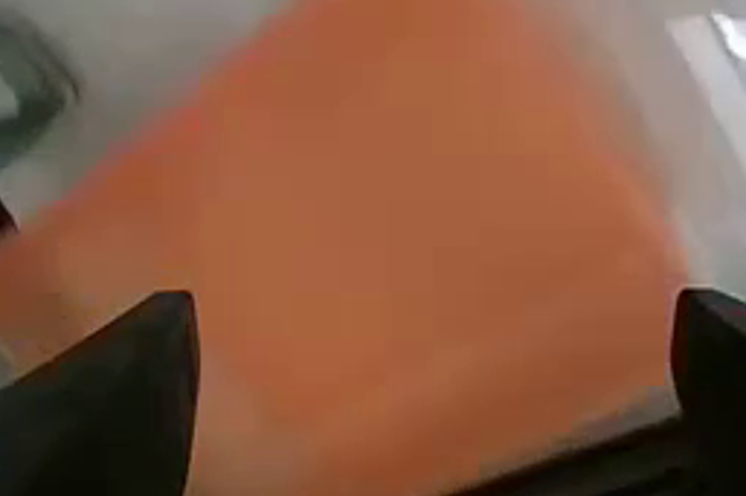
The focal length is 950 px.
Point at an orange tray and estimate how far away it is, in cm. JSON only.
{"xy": [387, 195], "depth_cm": 31.5}
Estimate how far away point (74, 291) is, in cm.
37.0
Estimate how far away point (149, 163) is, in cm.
34.0
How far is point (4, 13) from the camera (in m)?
0.339
